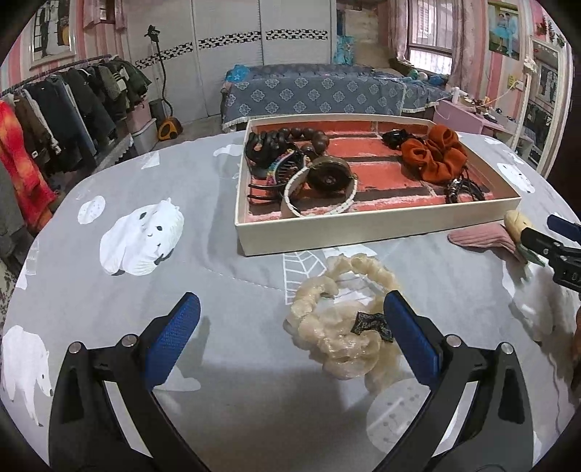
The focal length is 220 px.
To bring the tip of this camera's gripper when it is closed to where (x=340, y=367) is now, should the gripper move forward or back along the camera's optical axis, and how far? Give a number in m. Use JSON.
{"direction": "back", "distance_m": 0.026}

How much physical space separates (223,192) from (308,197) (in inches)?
3.58

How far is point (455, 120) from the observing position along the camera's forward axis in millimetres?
1259

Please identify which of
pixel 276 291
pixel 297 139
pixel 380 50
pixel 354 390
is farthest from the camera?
pixel 380 50

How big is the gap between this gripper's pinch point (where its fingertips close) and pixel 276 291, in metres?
0.023

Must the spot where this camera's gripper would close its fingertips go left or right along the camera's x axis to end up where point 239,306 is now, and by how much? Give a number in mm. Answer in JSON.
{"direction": "left", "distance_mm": 34}

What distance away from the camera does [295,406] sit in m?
0.096

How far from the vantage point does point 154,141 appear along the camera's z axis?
237.2 centimetres

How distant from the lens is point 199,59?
226.9 cm

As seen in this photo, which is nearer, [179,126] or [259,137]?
[259,137]

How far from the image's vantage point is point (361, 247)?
0.172 metres

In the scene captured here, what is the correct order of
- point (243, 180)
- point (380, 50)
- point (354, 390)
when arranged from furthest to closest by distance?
point (380, 50), point (243, 180), point (354, 390)

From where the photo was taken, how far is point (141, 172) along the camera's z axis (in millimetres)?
287

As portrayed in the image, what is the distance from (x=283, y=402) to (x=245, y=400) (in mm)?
22

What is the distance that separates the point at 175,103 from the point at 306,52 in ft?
6.733

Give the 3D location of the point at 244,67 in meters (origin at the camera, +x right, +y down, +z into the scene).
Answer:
(-0.574, -2.049, 2.225)

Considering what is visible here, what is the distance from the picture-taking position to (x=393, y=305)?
9.5 centimetres

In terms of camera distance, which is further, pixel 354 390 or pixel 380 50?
pixel 380 50

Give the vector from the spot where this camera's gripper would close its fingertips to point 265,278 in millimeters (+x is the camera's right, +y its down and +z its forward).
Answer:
(-17, -1, 27)

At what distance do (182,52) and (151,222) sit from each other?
11.205 ft

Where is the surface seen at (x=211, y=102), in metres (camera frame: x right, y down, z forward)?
(-1.151, -1.896, 2.773)

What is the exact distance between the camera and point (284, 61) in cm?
257.6

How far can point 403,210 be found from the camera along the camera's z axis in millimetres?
153

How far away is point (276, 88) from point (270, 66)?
6.167 feet

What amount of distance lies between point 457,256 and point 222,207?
8.91 inches

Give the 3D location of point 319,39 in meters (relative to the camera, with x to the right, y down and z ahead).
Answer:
(0.428, -2.804, 2.372)
